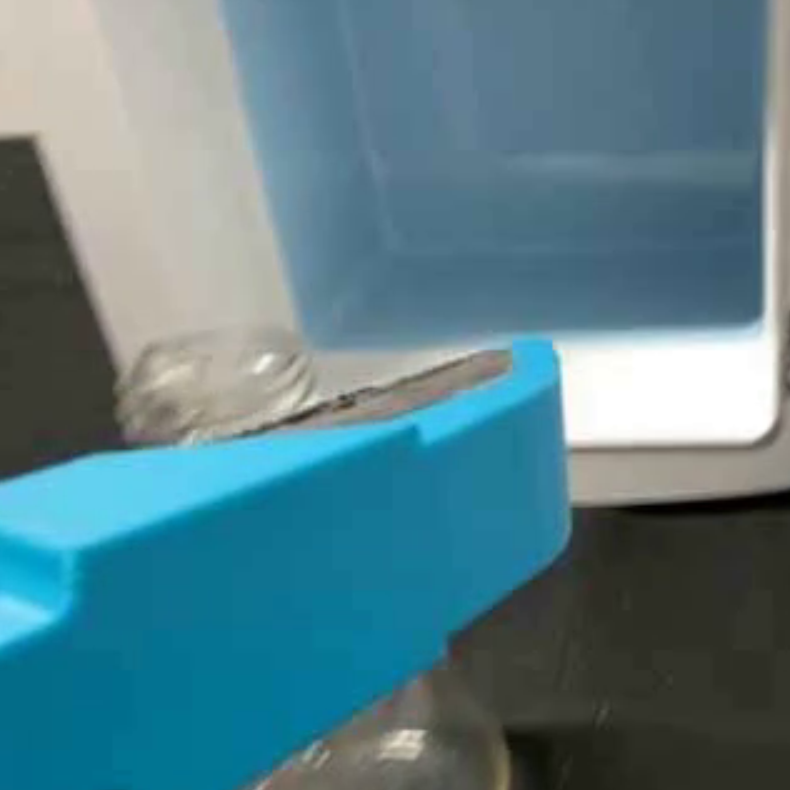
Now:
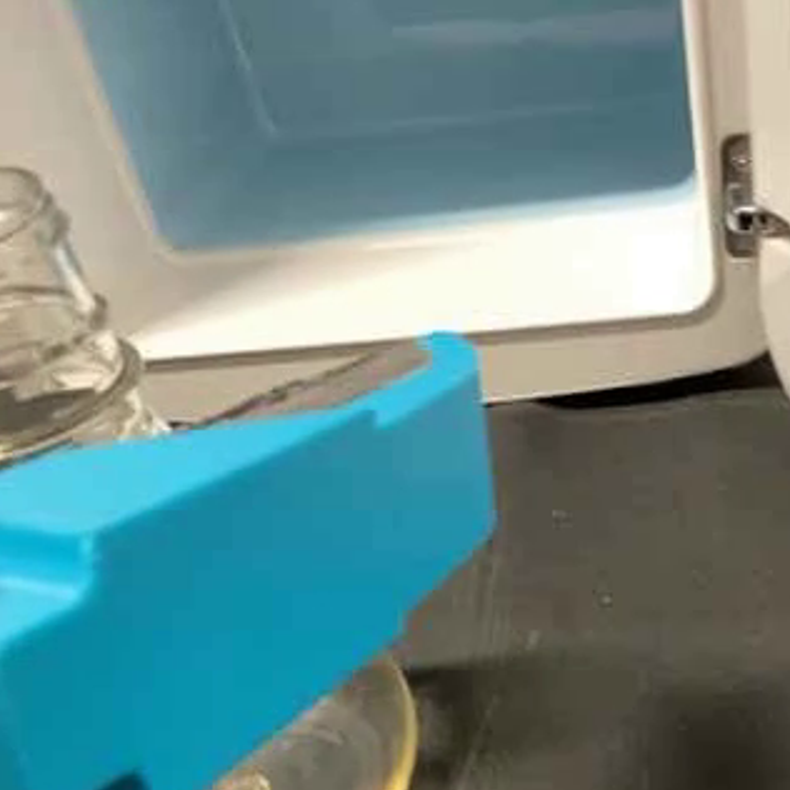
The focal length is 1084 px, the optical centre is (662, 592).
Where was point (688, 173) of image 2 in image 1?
[759, 315]
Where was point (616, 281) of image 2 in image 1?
[690, 406]
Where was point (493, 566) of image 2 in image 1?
[570, 647]
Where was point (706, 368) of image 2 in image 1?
[762, 490]
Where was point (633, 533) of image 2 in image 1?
[692, 629]
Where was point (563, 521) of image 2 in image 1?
[632, 612]
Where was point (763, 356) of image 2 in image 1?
out of view
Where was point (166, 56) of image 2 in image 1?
[316, 180]
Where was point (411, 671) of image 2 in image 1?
[508, 731]
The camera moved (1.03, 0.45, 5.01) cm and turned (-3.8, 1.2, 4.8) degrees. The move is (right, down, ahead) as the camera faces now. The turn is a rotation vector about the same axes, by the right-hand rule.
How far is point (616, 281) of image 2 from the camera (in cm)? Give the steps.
In image 1: (690, 406)
Lens distortion: small
Without the rotation = (690, 406) rotated by (3.8, -1.2, -4.8) degrees = (649, 330)
Parallax in y = 330 - 281 = 49 px
Pixels from centre = 330 - 592 = -262 px
Depth = (focal length * move down - pixels from centre * move ahead) / parallax = (1084 * 0.45 - (-262) * 5.01) / 49 = (487.8 - (-1312.62)) / 49 = 1800.42 / 49 = 36.7 cm
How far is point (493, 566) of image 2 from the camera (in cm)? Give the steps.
In image 1: (570, 647)
Lens distortion: small
Without the rotation = (570, 647) rotated by (3.8, -1.2, -4.8) degrees = (549, 584)
Parallax in x = 549 - 493 = 56 px
Pixels from centre = 549 - 662 = -113 px
Depth = (focal length * move right - pixels from centre * move ahead) / parallax = (1084 * 1.03 - (-113) * 5.01) / 56 = (1116.52 - (-566.13)) / 56 = 1682.65 / 56 = 30.0 cm
